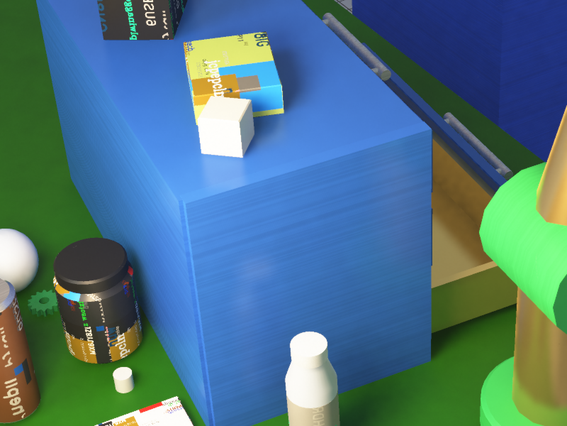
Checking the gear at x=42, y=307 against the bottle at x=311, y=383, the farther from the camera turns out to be the gear.
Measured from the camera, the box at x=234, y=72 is 110.7 cm away.
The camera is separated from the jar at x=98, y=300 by 119.5 cm.
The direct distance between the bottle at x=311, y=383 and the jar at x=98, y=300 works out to 23.7 cm.
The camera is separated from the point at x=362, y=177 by 106.8 cm.
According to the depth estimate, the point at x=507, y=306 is 127.6 cm from the camera.
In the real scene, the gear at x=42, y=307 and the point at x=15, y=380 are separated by 15.5 cm, point to point.
